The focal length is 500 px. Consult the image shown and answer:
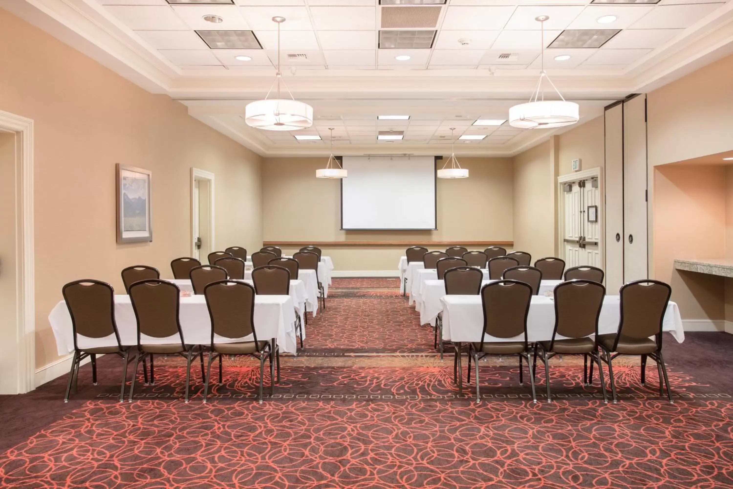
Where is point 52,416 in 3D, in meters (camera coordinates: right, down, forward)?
(-2.47, 1.35, 3.90)

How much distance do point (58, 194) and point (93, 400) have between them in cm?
221

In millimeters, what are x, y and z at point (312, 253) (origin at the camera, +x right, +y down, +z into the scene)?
(-869, 144, 8023)

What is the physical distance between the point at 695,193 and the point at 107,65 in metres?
8.01

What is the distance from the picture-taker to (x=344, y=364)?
208 inches

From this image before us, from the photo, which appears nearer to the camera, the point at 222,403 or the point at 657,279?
the point at 222,403

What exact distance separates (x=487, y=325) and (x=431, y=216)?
10.3m

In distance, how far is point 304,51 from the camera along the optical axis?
21.2 feet

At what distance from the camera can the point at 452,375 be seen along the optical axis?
487 cm

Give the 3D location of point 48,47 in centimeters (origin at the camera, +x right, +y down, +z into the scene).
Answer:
(-319, -197, 498)

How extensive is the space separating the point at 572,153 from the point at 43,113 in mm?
8975

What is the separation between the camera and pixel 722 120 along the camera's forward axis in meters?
5.68

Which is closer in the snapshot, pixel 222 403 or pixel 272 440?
pixel 272 440

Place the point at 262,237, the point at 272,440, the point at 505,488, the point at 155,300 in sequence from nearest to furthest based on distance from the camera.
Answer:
the point at 505,488 < the point at 272,440 < the point at 155,300 < the point at 262,237

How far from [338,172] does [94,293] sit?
8.22 meters

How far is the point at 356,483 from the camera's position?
281cm

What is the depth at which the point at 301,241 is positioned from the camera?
566 inches

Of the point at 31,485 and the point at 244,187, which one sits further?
the point at 244,187

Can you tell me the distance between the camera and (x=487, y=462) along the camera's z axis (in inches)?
121

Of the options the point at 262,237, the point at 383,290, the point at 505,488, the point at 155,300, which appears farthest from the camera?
the point at 262,237

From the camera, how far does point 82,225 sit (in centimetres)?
554

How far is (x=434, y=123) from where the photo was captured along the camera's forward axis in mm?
10617

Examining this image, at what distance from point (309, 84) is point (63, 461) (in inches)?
229
